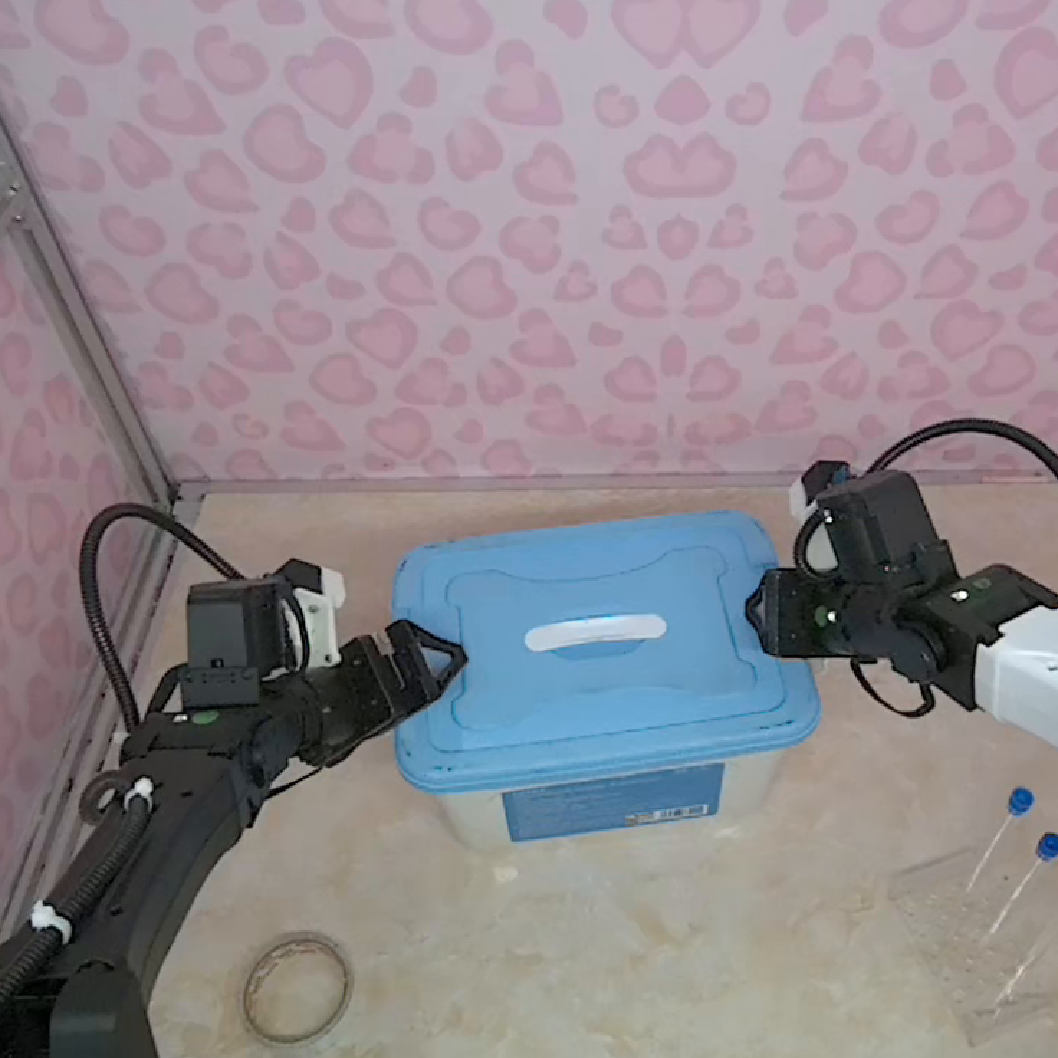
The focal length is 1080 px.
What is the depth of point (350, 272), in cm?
105.9
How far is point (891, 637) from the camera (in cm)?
66.2
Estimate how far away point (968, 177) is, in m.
0.987
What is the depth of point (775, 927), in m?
0.904
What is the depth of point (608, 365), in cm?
114.8
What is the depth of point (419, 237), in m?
1.031
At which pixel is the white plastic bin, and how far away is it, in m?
(722, 791), 0.911 m
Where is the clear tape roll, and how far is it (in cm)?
(298, 935), 89.3 cm
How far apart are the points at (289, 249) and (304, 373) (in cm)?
15.0
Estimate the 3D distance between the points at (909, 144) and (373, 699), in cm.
67.8
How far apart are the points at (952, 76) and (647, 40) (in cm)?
26.4
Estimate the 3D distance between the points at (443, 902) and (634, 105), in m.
0.711
